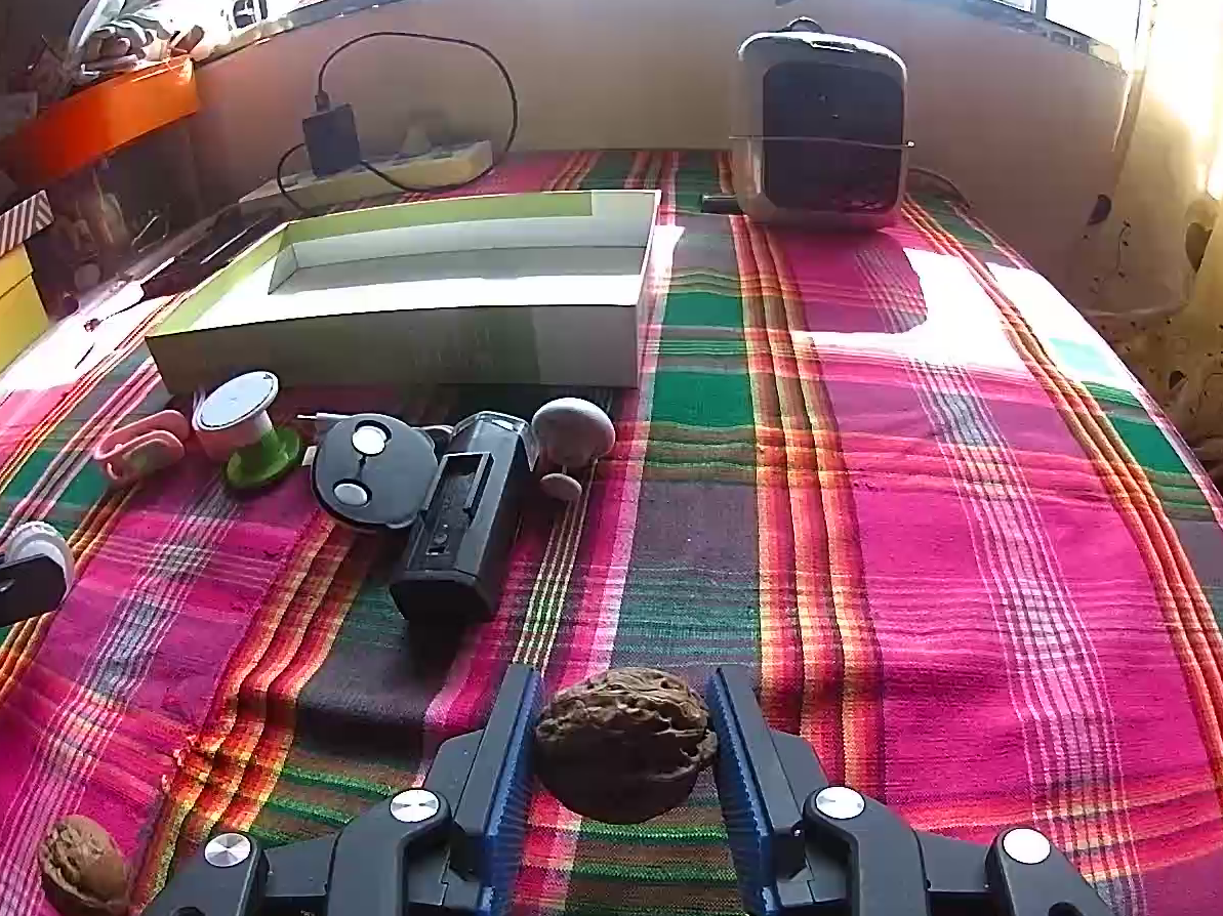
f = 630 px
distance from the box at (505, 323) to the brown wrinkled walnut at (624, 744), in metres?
About 0.172 metres.
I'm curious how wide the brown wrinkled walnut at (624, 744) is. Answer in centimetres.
About 3.0 centimetres.
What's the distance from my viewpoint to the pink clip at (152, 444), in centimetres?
About 20.8 centimetres.
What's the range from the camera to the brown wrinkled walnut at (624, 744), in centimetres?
About 9.6 centimetres.
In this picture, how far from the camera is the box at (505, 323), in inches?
About 8.7 inches.
